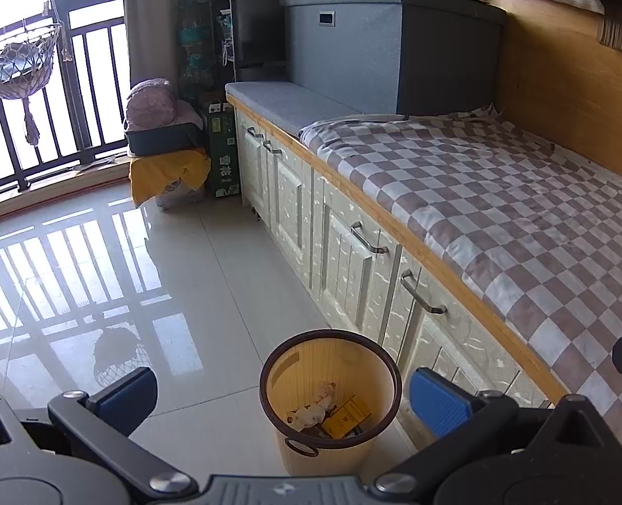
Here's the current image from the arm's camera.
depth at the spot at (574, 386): 299mm
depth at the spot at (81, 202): 1773mm
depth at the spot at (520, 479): 55mm
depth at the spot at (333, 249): 895mm
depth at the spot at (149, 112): 1381mm
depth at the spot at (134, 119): 1371mm
